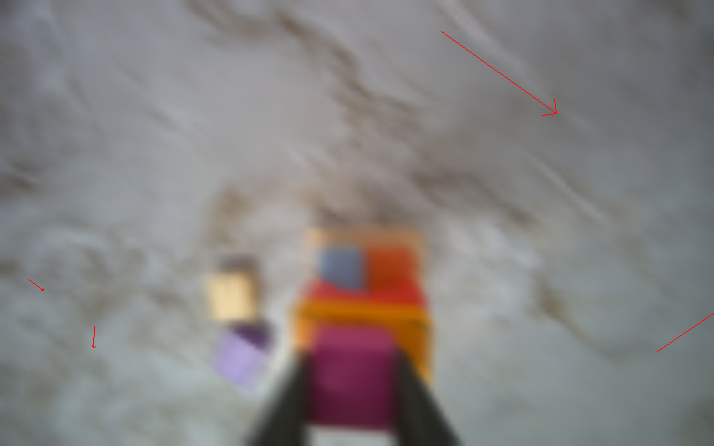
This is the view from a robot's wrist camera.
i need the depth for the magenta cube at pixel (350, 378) 0.085 m
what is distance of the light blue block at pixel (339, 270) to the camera 0.149 m
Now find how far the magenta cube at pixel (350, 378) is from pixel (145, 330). 0.192 m
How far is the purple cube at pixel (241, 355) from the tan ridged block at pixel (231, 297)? 0.038 m
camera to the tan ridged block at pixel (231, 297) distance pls 0.171 m
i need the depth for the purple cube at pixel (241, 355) 0.172 m
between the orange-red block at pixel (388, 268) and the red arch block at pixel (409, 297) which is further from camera The orange-red block
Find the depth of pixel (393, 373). 0.085 m
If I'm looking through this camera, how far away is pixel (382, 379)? 0.085 m
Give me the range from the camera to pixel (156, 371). 0.194 m
